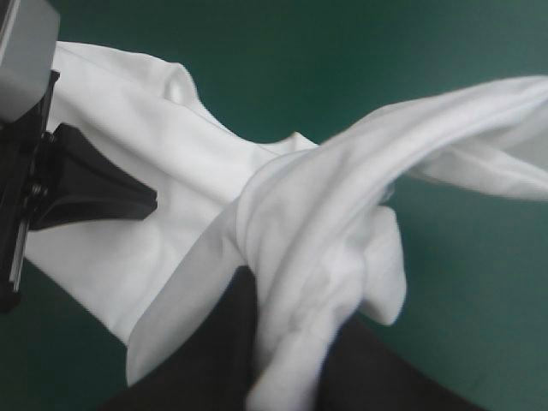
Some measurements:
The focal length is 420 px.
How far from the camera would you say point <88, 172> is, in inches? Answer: 8.5 in
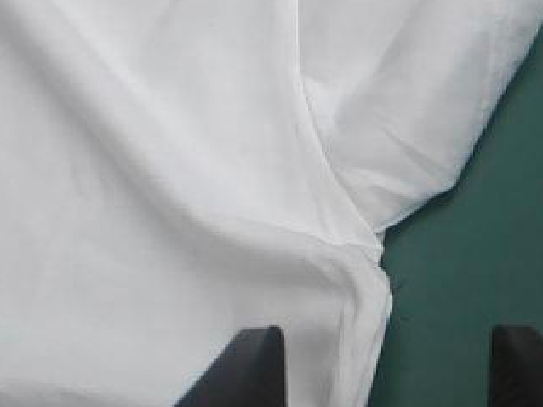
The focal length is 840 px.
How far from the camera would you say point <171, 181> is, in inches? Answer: 12.1 in
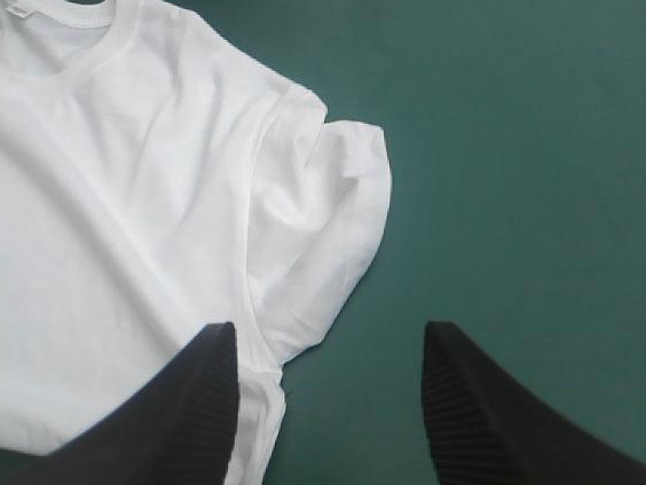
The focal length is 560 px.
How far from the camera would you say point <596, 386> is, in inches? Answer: 15.1 in
